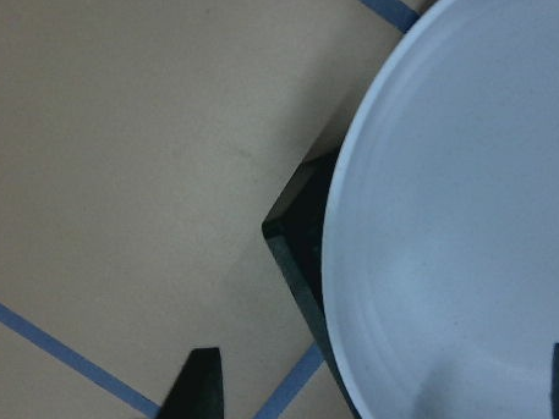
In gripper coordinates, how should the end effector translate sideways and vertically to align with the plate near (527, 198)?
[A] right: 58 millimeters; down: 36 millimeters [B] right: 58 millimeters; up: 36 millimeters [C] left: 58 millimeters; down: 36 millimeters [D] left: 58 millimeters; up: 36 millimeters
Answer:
B
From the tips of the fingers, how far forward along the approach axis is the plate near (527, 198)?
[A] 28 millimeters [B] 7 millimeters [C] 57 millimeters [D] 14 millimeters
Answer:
C
